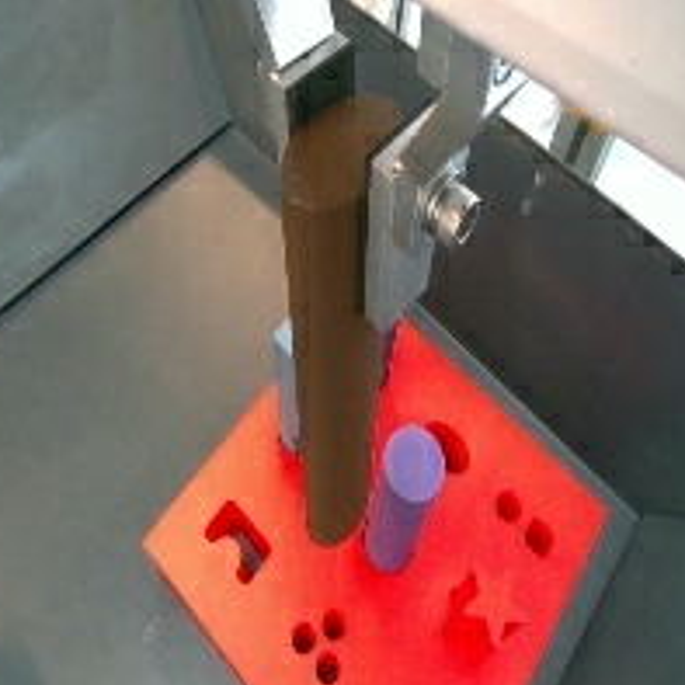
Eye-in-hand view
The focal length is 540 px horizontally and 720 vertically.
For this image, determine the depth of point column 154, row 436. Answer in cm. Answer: About 44.0 cm
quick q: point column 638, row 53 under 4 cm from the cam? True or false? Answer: False
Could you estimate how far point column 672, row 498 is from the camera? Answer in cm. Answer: About 41.7 cm
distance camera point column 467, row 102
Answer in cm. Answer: About 10.8 cm
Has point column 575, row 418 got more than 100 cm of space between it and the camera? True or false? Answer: False
